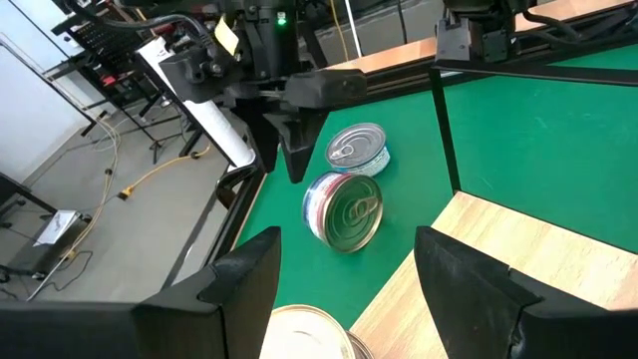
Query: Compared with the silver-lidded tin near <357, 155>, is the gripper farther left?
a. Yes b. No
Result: a
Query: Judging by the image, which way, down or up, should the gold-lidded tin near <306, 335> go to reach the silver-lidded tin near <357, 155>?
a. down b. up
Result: b
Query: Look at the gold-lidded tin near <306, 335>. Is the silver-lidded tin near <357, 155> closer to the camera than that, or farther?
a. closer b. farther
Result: b
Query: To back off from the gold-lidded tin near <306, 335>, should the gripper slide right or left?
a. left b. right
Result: b
